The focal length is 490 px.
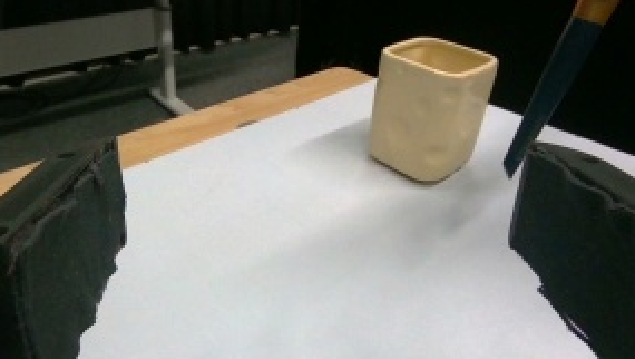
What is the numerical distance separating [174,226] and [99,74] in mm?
2072

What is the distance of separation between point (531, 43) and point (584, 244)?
105.8 cm

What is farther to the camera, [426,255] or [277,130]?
[277,130]

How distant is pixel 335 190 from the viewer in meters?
0.44

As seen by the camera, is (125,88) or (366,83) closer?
(366,83)

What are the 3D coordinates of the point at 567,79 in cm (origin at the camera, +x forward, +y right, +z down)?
(28.0, 13.9, -5.7)

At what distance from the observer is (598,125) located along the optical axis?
96.1cm

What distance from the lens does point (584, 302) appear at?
0.283 ft

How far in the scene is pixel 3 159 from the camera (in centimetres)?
154.1

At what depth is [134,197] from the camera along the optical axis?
40.3 cm

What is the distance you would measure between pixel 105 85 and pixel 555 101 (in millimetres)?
2150

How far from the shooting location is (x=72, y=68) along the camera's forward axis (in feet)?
6.95

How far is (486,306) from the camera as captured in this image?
0.34 metres

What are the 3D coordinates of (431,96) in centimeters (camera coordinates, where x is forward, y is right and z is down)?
(41.1, 9.4, -6.9)

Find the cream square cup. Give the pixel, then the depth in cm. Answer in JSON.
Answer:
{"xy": [431, 105], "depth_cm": 41.5}

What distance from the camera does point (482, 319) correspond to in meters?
0.33

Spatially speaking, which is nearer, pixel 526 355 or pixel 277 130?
pixel 526 355

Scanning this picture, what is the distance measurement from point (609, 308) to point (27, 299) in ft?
0.28
